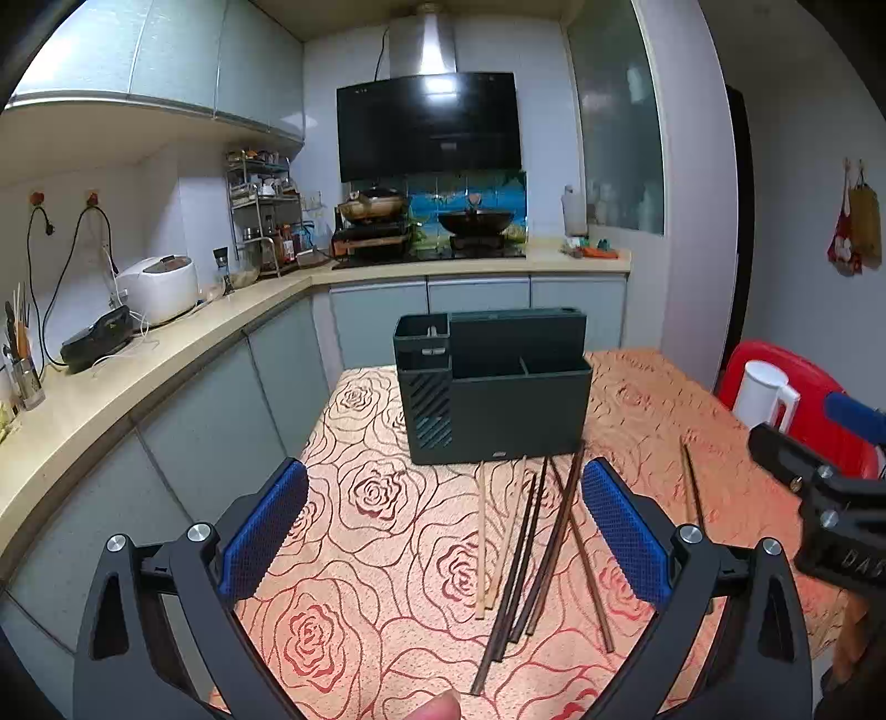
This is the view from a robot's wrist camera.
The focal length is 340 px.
1. If the robot picked up the dark green utensil holder @ column 493, row 388, which horizontal direction would it need to carry it to reach the rice cooker?
left
2. Would the gripper, opening to 10 cm, be wide enough for the dark green utensil holder @ column 493, row 388? Answer yes or no.
no
3. Does moving the rice cooker to where the dark green utensil holder @ column 493, row 388 is mean moving it farther from the camera or closer to the camera?
closer
